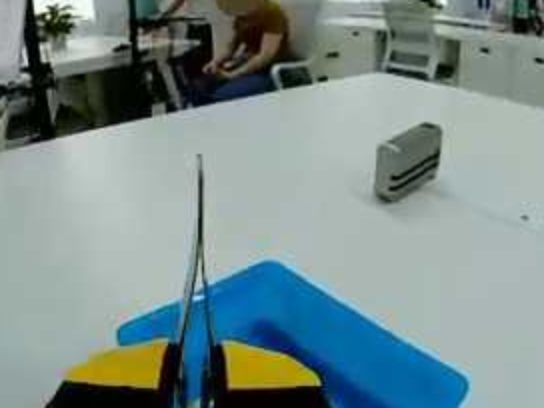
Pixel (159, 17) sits 1.73 m from the camera.
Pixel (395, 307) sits 0.33 m from the camera.
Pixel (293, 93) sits 0.98 m from the camera.
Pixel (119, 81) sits 2.45 m from the camera.
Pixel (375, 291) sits 0.35 m from the camera.
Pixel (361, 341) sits 0.24 m from the camera.
